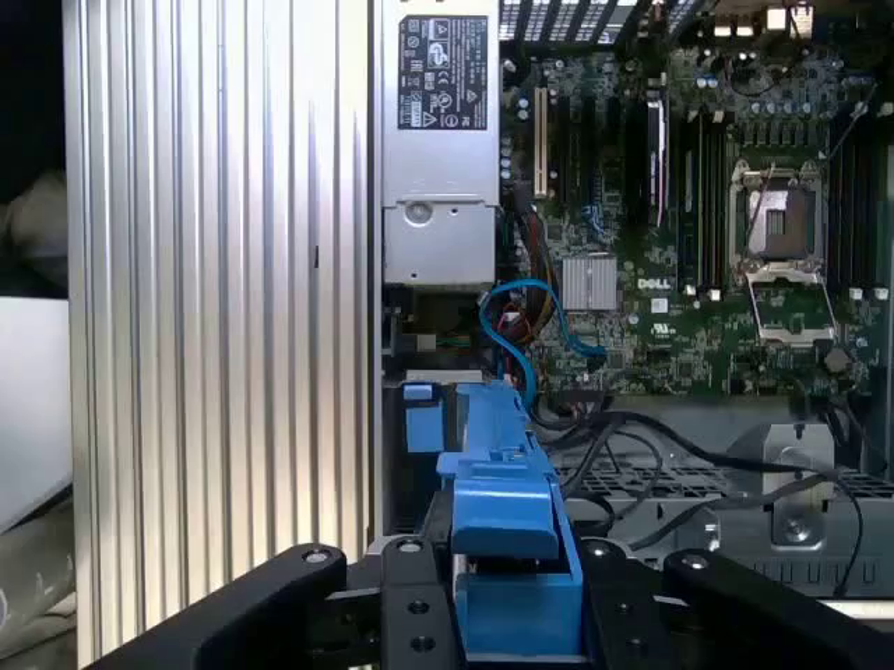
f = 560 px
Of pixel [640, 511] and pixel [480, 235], pixel [480, 235] is higher.
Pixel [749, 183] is 25 mm above the tabletop.
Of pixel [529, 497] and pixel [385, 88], pixel [529, 497] is higher.
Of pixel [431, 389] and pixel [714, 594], pixel [431, 389] is lower.
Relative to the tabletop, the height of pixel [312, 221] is 0 mm.
